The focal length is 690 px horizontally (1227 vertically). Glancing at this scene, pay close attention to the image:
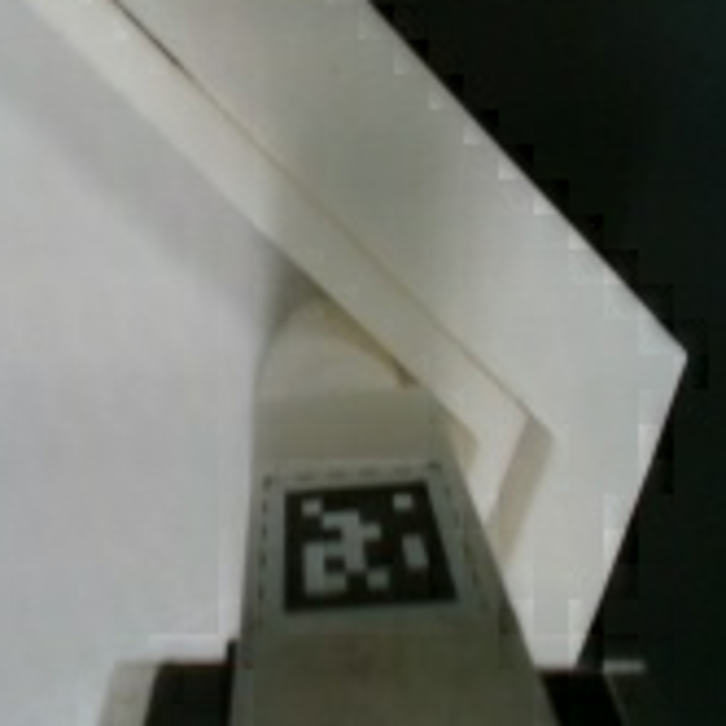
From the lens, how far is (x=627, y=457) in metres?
0.138

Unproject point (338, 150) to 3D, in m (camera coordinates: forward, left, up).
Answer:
(0.117, 0.004, 0.020)

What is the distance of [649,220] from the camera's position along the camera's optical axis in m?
0.161

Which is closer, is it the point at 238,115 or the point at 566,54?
the point at 238,115

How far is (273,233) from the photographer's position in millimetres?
119

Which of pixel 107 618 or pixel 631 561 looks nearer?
pixel 107 618

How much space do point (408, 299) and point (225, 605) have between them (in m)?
0.063

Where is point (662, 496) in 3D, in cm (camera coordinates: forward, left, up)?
(17.4, -7.3, -1.8)

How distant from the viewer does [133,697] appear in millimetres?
77

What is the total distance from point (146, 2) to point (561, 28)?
87mm

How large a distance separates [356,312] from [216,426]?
0.137 ft

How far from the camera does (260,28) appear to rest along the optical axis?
111 mm

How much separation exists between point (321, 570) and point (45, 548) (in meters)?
0.090

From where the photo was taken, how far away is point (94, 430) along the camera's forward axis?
0.144 metres

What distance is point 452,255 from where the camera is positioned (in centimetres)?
12.4

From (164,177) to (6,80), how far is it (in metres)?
0.031

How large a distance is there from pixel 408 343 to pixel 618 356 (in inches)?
1.61

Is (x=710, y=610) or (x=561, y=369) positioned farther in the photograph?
(x=710, y=610)

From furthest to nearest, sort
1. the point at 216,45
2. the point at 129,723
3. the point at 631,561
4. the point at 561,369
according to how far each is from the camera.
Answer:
the point at 631,561
the point at 561,369
the point at 216,45
the point at 129,723

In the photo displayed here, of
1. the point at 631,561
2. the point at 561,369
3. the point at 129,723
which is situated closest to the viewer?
the point at 129,723

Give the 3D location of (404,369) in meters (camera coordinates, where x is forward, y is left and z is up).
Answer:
(0.132, -0.008, -0.001)

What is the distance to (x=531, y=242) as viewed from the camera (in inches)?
4.98

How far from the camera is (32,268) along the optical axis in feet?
0.447
